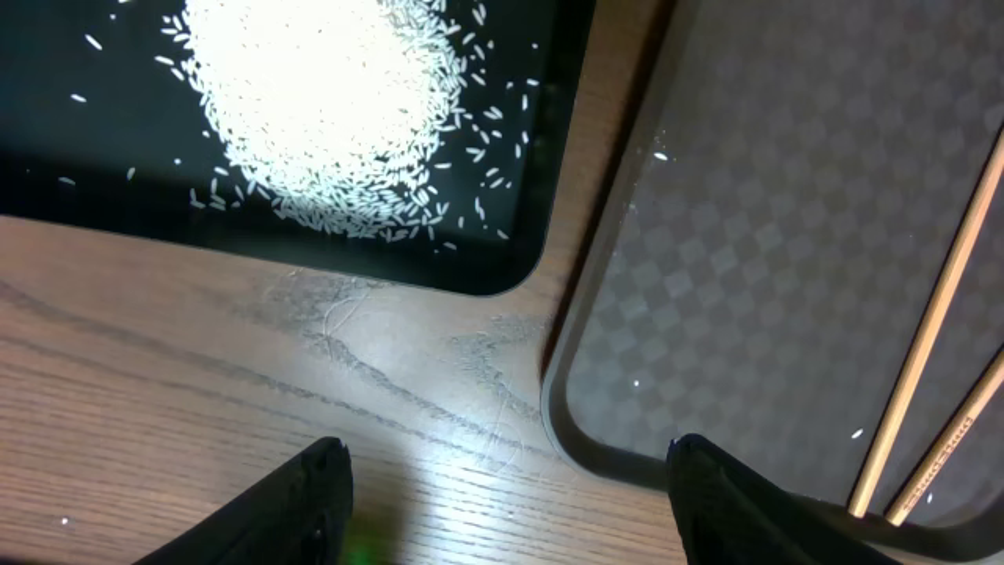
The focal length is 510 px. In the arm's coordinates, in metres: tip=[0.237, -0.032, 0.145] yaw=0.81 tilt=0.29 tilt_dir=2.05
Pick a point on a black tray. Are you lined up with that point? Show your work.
Black tray: at (137, 126)
Where the gripper would land: (474, 304)
Offset right in the picture: about -0.146 m
Offset up in the picture: about 0.075 m
Picture right, in the arm's axes = (cos(yaw), sin(yaw)) = (cos(0.81), sin(0.81)) = (0.689, 0.724)
Picture up, in the arm's axes = (-sin(yaw), cos(yaw)) = (-0.724, 0.689)
Move = offset right * picture right + offset up * picture up = -0.146 * (0.689, 0.724) + 0.075 * (-0.724, 0.689) = (-0.155, -0.054) m
Goal = tip + move = (0.237, -0.032) + (-0.155, -0.054) = (0.082, -0.086) m
Length of the move = sqrt((-0.155)^2 + (-0.054)^2) = 0.164 m
Lined up (within 0.02 m)? 0.164 >= 0.02, so no
